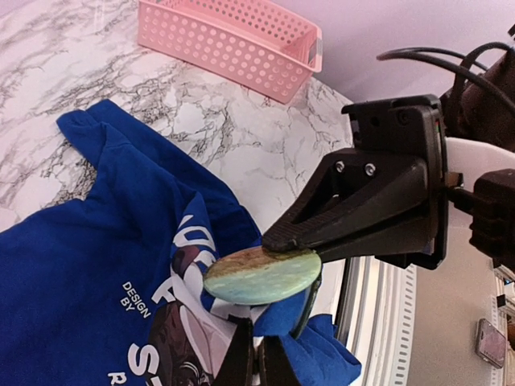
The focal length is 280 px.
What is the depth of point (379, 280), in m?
0.347
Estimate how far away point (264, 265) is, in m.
0.100
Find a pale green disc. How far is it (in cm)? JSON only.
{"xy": [261, 273], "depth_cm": 9.6}
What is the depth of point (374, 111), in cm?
13.4
